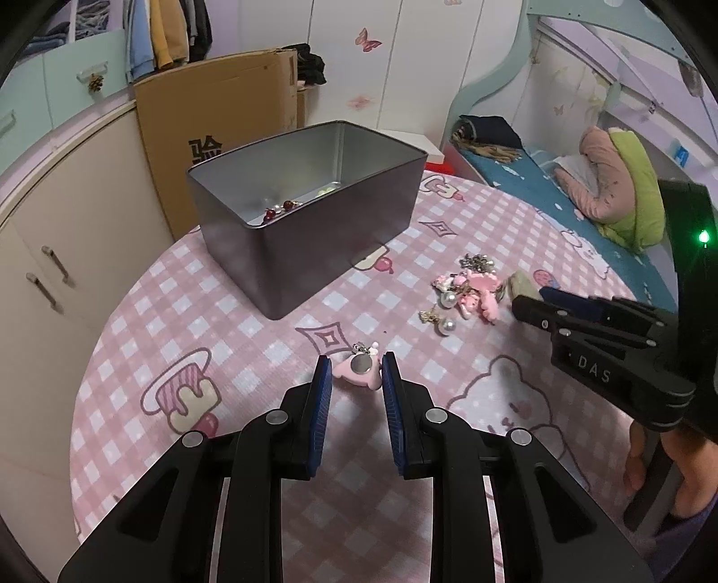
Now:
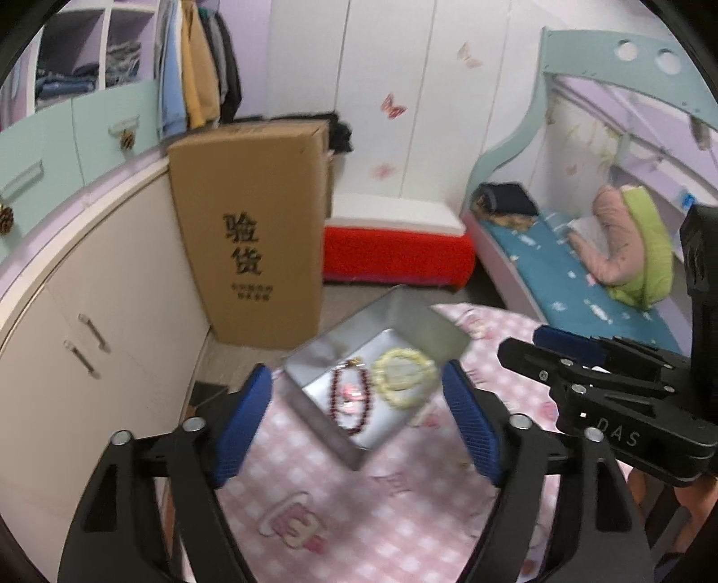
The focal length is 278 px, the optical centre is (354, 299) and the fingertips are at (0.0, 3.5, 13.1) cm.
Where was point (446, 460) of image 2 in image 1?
[404, 313]
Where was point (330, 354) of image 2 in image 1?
[268, 195]
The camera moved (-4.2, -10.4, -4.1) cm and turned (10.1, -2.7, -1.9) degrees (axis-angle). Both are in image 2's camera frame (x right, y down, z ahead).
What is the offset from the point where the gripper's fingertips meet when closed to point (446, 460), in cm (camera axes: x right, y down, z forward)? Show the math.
In image 1: (404, 313)
Lens distortion: too large to triangulate
Estimated depth: about 20.7 cm
Right of the camera: about 8.2 cm
Down from the camera: about 14.4 cm
Offset = (right, down, depth) - fingertips = (8.2, 14.4, 20.7) - (0.0, 3.5, 13.1) = (8.2, 10.9, 7.6) cm
Between the fingers? no
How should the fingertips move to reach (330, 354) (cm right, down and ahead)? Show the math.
In image 1: (268, 195)
Lens distortion: too large to triangulate
Estimated depth: about 25.3 cm
Right of the camera: about -2.1 cm
Down from the camera: about 5.2 cm
Offset = (right, down, depth) - fingertips = (-2.1, 5.2, 25.3) - (0.0, 3.5, 13.1) = (-2.1, 1.7, 12.2) cm
Between the fingers? no
